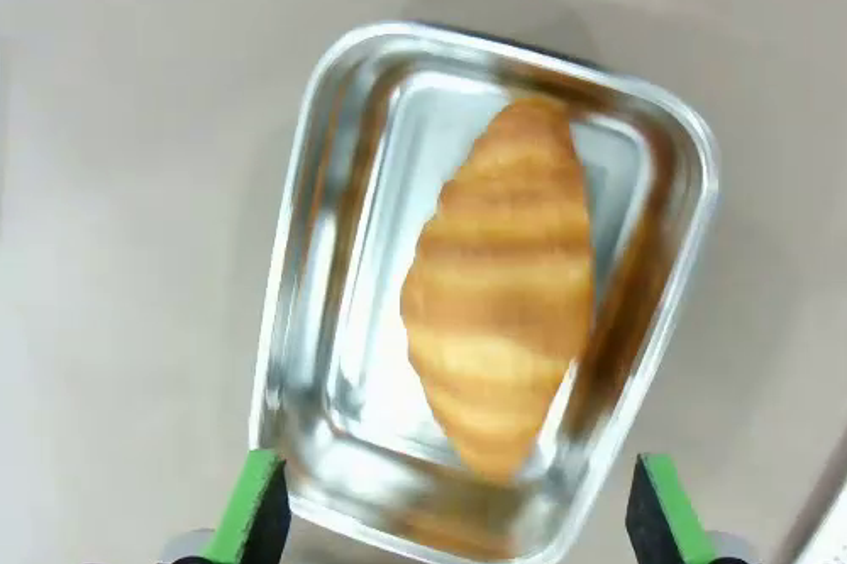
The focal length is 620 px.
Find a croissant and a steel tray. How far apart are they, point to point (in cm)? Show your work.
Croissant: pixel (500, 300), depth ≈ 19.6 cm
Steel tray: pixel (300, 292), depth ≈ 22.1 cm
Gap in the image plane ≈ 7.2 cm
Depth gap = 22.1 - 19.6 = 2.5 cm
Distance = sqrt(gap in the image plane^2 + depth gap^2) = sqrt(7.2^2 + 2.5^2) = 7.6 cm
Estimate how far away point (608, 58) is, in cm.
21.2
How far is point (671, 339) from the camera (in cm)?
23.9
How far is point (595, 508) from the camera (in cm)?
26.9
